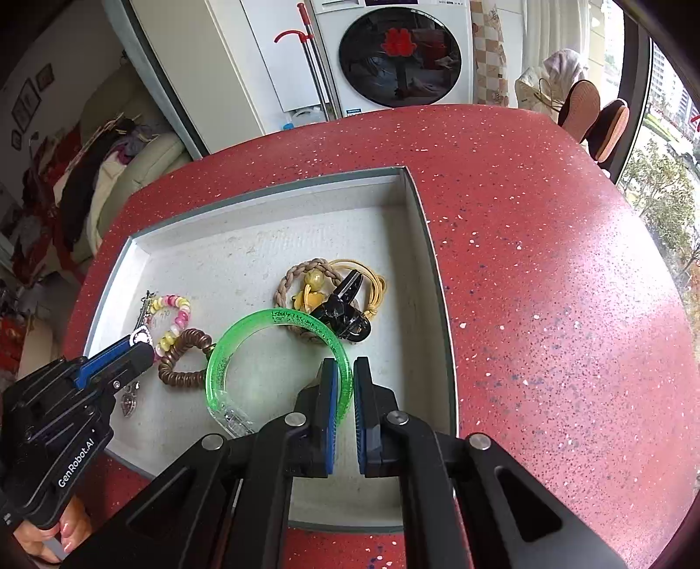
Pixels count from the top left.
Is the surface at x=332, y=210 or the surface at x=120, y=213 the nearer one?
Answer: the surface at x=332, y=210
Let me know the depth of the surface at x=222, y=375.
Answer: 0.133 m
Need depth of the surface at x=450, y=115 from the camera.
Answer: 0.268 m
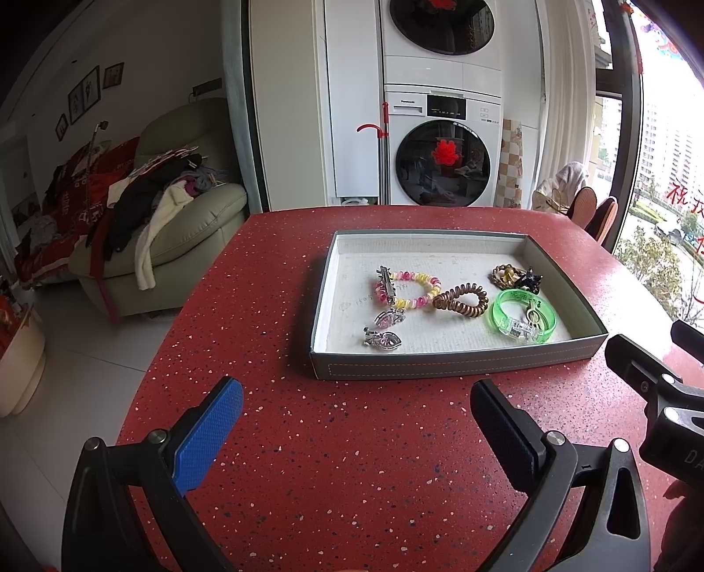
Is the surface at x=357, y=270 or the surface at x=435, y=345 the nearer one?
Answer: the surface at x=435, y=345
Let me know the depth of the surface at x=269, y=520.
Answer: 0.128 m
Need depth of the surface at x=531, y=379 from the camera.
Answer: 0.199 m
